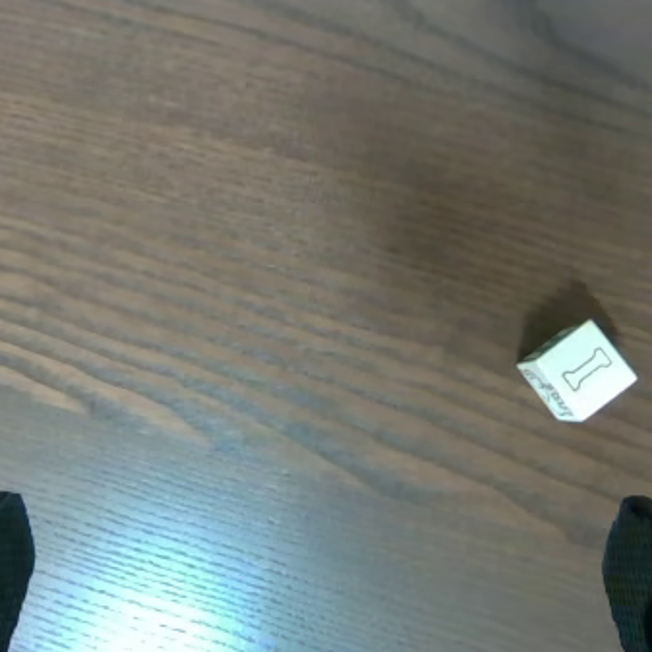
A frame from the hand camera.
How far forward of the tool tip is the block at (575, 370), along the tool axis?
14 cm

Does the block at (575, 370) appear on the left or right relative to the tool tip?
right

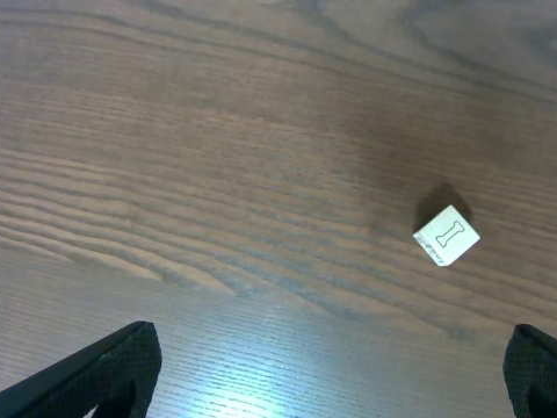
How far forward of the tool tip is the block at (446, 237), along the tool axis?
15 cm

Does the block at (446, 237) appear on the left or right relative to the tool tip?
right

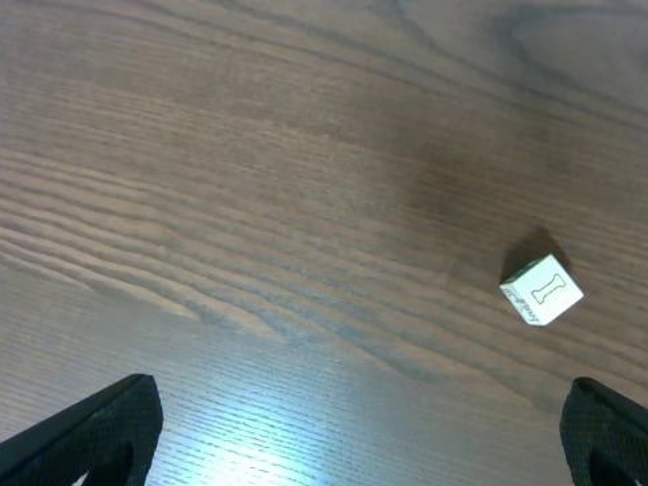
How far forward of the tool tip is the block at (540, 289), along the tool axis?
14 cm

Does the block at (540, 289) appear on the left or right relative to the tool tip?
right

